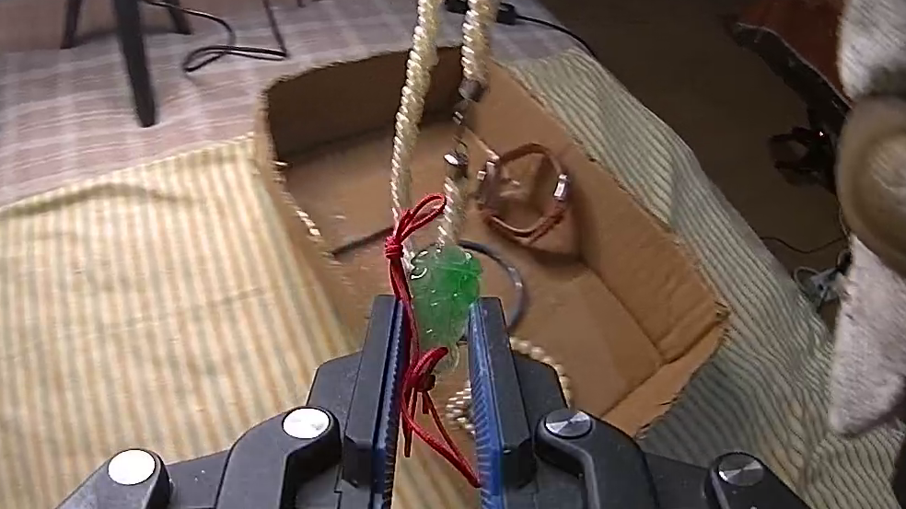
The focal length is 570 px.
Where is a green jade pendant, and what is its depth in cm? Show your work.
Position in the image: (442, 271)
Edges: (445, 244), (445, 347)
Size in the image = 347 - 244 = 103 px
Actual size: about 2.4 cm
Distance from the camera = focal length * actual size / size in the image = 570 * 2.4 / 103 = 13.3 cm
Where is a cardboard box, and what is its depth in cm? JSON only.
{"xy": [621, 305], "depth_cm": 34.0}
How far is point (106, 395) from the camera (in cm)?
23.3
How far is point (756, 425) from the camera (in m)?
0.299
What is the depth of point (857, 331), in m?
0.084
